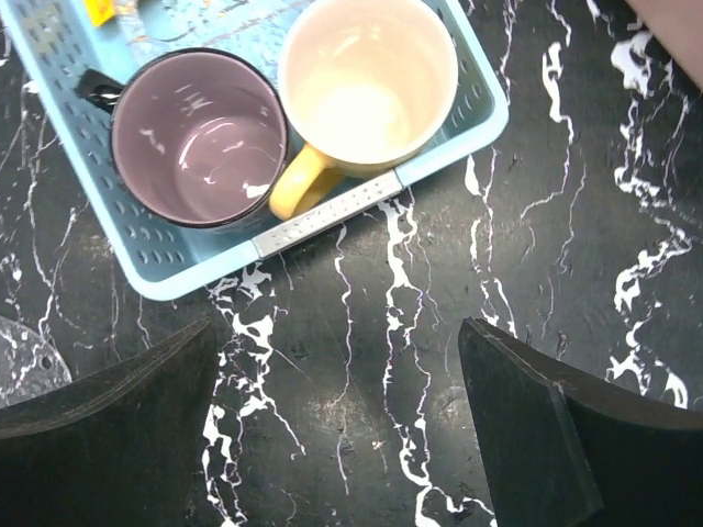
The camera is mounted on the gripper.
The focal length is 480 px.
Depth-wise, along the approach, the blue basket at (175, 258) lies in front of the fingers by 110 millimetres.
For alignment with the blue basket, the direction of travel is left.
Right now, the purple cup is 204 millimetres from the gripper tips.
